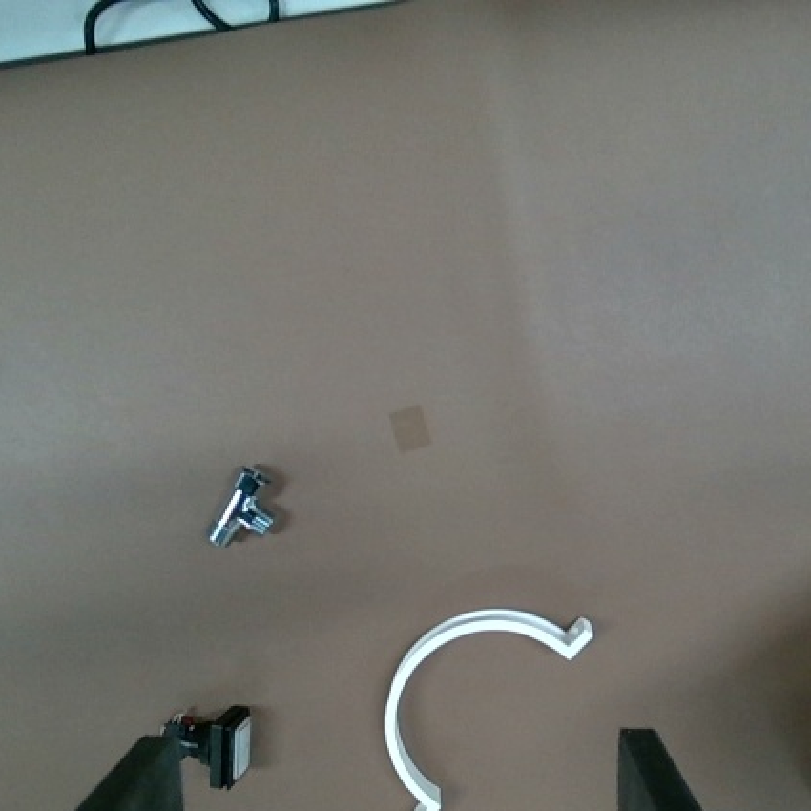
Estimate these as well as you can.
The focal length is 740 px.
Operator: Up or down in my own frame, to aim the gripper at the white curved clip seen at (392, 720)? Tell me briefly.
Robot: It's down.
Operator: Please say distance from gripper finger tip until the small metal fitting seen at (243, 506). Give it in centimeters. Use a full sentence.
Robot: From the fingertips, the distance to the small metal fitting seen at (243, 506) comes to 37.9 cm.
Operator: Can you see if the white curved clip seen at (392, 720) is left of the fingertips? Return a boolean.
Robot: True
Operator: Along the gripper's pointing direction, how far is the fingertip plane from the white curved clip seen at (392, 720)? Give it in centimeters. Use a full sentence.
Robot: The white curved clip seen at (392, 720) lies ahead of the gripper tips, along the gripper axis, by 36.2 cm.
